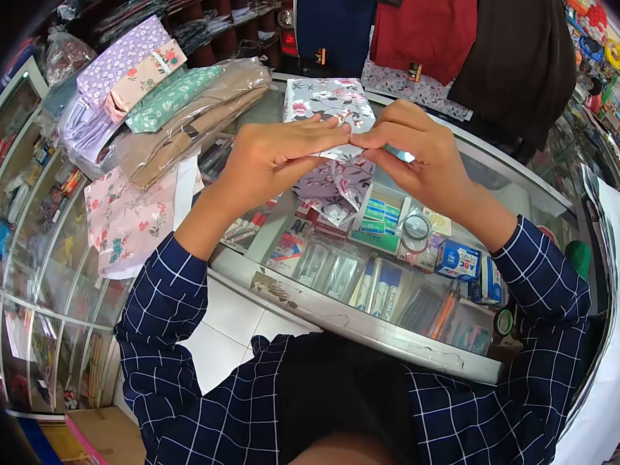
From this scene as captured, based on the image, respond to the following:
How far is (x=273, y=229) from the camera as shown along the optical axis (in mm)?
273

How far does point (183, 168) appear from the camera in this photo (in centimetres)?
30.5

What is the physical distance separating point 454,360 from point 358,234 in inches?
12.35

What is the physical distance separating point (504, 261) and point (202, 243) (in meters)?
0.295

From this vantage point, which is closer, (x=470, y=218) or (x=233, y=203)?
(x=470, y=218)

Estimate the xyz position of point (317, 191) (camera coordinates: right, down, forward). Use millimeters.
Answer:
(8, -47, 273)

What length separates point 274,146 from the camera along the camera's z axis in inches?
6.82

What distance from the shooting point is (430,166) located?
0.155 m

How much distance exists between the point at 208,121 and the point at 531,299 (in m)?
0.473

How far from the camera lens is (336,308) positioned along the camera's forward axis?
221 millimetres

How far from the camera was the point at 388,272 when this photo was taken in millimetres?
446

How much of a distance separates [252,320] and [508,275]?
1.218 m

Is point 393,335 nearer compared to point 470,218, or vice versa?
point 470,218

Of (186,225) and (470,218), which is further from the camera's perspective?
(186,225)

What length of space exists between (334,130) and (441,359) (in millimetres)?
246

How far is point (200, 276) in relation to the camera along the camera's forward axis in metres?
0.225

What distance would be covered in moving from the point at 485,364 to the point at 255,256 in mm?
287

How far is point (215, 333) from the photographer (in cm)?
133.5

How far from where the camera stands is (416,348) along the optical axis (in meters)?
0.197

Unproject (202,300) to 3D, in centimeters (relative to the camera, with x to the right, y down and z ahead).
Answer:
(-12.2, 7.5, 24.0)

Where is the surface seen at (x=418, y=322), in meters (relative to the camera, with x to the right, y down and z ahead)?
(0.202, 0.171, 0.393)
